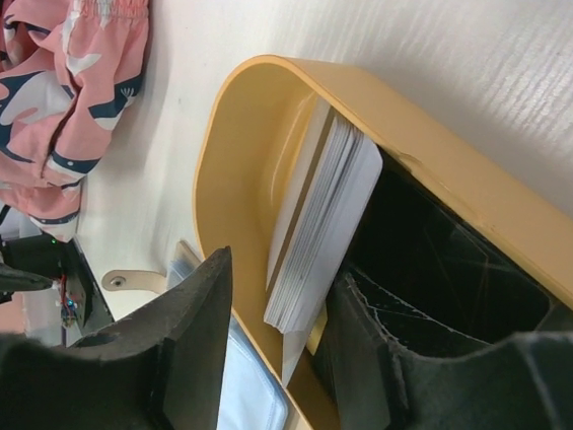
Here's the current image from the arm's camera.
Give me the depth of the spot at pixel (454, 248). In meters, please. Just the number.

0.141

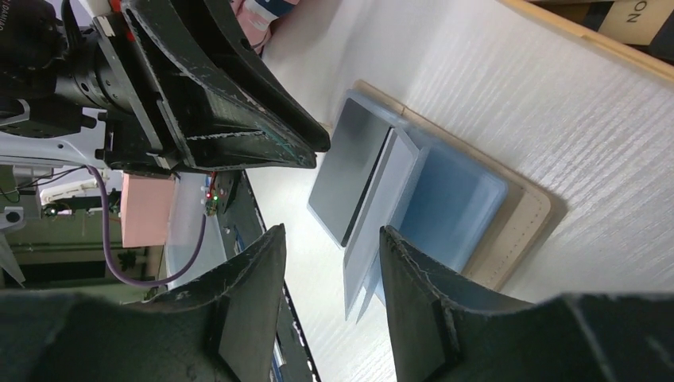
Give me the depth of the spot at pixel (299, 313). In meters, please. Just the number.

0.300

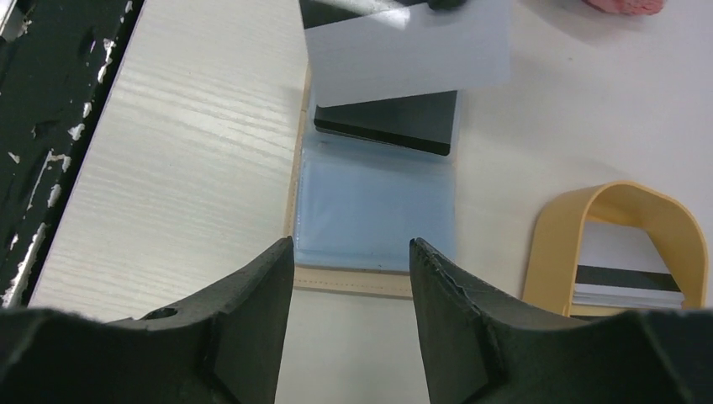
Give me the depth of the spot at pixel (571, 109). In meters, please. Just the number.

0.269

